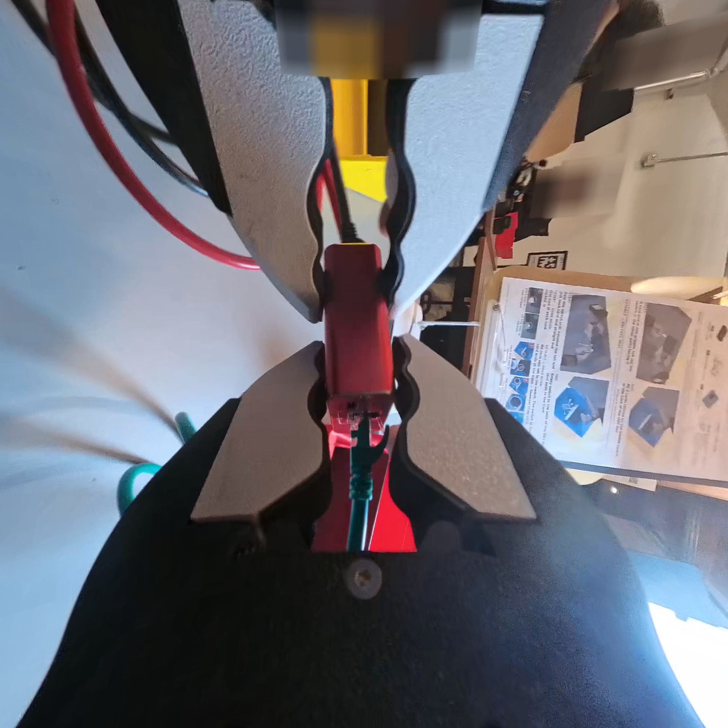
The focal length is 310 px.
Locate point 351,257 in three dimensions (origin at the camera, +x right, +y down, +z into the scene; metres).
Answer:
(-0.005, -0.040, 0.115)

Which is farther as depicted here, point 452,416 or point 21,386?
point 21,386

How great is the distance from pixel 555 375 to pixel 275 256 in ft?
1.724

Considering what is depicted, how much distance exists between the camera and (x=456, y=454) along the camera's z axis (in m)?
0.076

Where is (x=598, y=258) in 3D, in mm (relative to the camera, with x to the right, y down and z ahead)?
(2993, -1341, 3892)

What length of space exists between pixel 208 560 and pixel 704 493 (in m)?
3.124

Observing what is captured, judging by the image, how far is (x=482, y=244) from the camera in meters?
1.614

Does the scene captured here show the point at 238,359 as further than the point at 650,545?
No

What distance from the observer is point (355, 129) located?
34.5 cm

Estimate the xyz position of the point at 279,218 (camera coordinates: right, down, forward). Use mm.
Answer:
(-24, -41, 86)

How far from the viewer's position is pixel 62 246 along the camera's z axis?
0.143m

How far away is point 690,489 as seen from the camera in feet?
6.548

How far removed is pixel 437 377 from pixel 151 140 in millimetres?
197

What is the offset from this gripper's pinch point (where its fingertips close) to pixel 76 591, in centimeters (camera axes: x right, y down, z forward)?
(-15.5, 13.1, 2.0)

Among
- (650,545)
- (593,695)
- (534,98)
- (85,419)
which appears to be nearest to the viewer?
(593,695)

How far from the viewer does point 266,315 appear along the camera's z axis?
265mm

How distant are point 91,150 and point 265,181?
0.138 meters

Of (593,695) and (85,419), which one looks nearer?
(593,695)

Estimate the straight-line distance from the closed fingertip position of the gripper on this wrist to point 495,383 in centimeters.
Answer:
41.6

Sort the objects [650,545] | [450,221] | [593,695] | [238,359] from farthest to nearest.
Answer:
[650,545]
[238,359]
[450,221]
[593,695]

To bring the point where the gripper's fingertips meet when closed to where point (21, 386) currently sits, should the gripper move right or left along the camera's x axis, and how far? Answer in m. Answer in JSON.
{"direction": "left", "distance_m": 0.152}

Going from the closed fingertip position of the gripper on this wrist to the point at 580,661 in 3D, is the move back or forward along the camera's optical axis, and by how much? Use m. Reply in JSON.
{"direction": "back", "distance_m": 0.103}

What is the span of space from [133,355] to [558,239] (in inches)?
193.24

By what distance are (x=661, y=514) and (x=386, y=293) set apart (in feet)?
12.688

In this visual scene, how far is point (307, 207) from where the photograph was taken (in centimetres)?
8.5

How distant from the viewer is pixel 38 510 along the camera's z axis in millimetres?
147

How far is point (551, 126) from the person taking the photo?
66.25 inches
